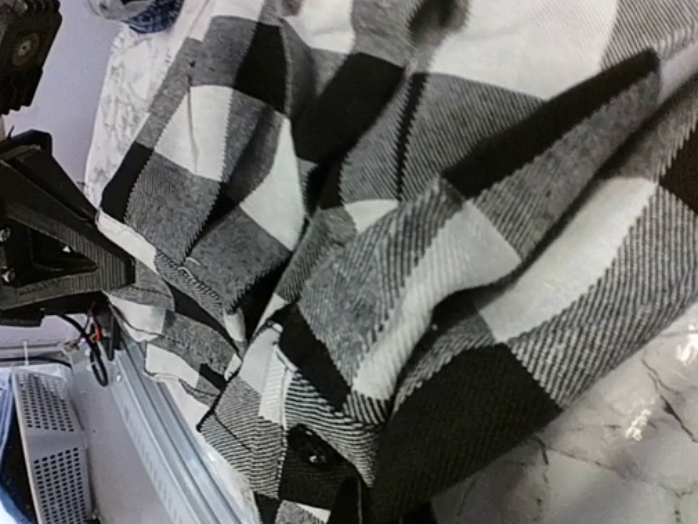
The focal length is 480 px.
farther target (point 261,293, point 138,492) - point 138,492
depth at point 308,199 - 15.0 cm
distance from point 67,114 to point 644,158 - 68.5 cm
distance between point 308,199 and point 581,253 - 9.0 cm
